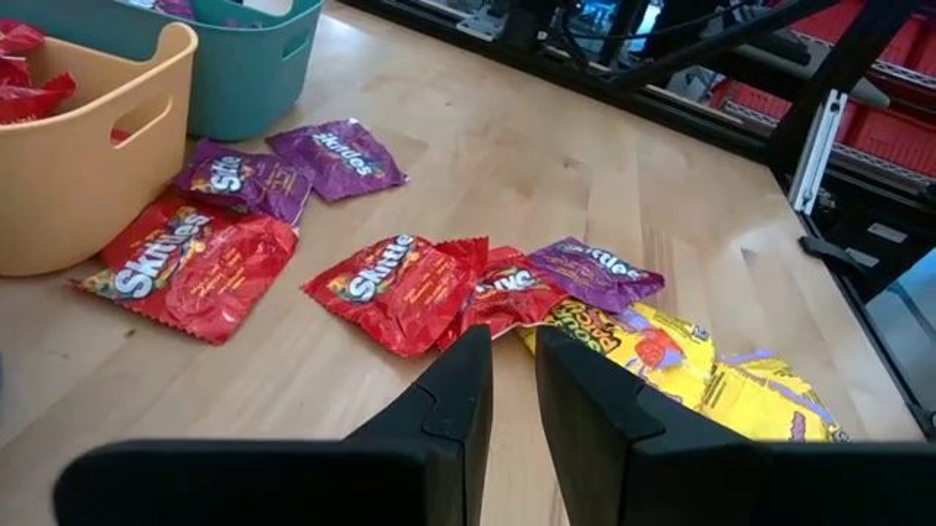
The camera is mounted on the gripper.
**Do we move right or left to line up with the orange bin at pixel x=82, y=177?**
Should be left.

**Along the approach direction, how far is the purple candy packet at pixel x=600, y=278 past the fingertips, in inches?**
6.7 inches or so.

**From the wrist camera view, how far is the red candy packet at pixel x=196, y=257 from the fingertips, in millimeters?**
The gap is 179 millimeters.

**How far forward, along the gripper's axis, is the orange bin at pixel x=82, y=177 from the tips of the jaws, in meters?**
Still 0.089 meters.

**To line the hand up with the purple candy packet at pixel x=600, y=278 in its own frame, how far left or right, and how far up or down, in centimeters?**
The gripper should go 6.7 centimeters right and 4.8 centimeters down.

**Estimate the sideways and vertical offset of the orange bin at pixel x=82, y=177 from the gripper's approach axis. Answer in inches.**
Aligning the claw with the orange bin at pixel x=82, y=177 in the end effector's frame takes 6.5 inches left and 1.0 inches up.

